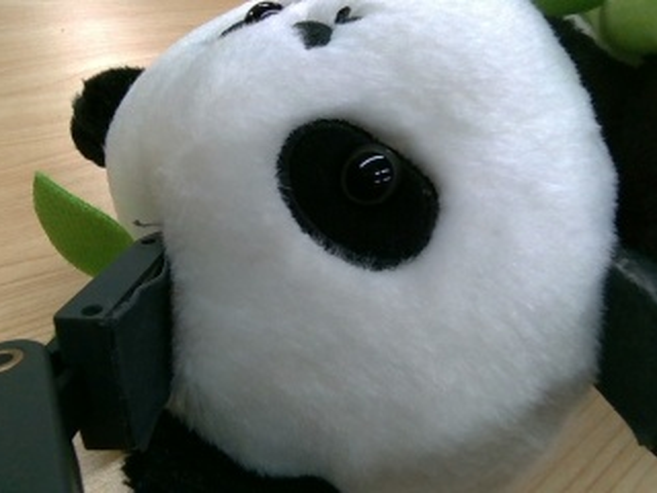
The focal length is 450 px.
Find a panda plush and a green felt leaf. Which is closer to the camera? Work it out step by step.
Panda plush: pixel (352, 148), depth ≈ 7.0 cm
Green felt leaf: pixel (89, 239), depth ≈ 11.2 cm
Comparison: 7.0 < 11.2
Closer to the camera: panda plush
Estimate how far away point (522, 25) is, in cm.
7.3
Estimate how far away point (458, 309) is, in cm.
6.8
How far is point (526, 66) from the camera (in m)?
0.07
